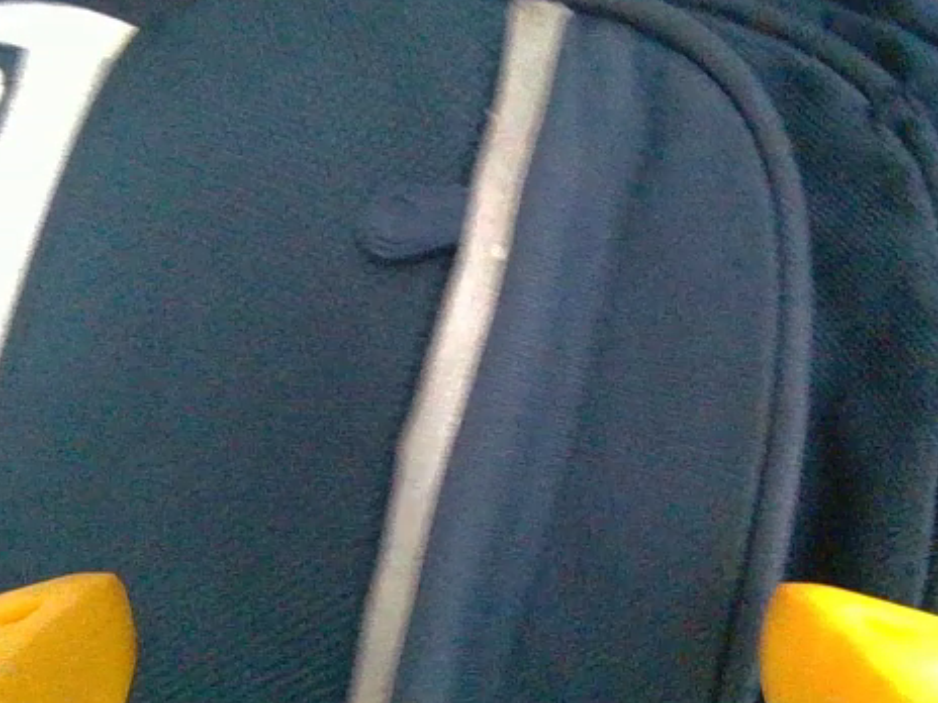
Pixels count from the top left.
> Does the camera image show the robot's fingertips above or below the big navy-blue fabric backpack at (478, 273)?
below
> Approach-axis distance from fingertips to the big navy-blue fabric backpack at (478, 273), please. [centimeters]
5.5 centimeters
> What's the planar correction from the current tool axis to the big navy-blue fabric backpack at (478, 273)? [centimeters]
0.5 centimeters right, 2.2 centimeters up
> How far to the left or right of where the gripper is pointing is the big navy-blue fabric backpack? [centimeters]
0.5 centimeters right
